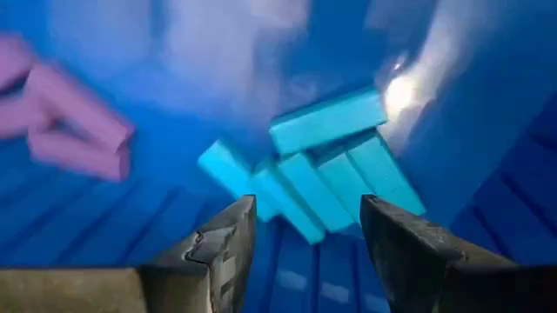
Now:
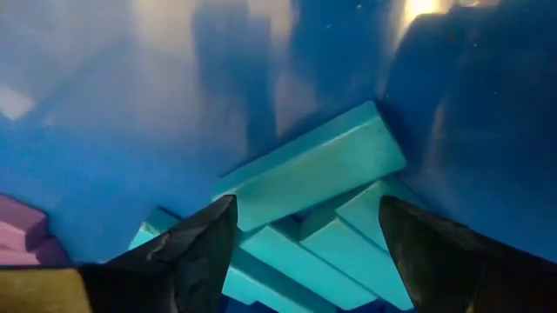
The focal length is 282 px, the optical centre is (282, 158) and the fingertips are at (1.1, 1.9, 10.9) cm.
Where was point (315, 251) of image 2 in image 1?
[325, 176]
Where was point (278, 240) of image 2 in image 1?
[303, 165]
